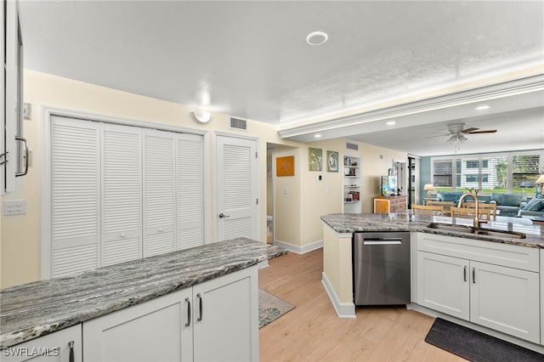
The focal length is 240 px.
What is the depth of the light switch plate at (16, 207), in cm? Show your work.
Edge pixels: (3, 207), (26, 207)
Real span ~ 20.0 cm
Span in pixels = 26 - 3 = 23 px
Distance from the camera = focal length * real span / span in pixels = 240 * 20.0 / 23 = 208.7 cm
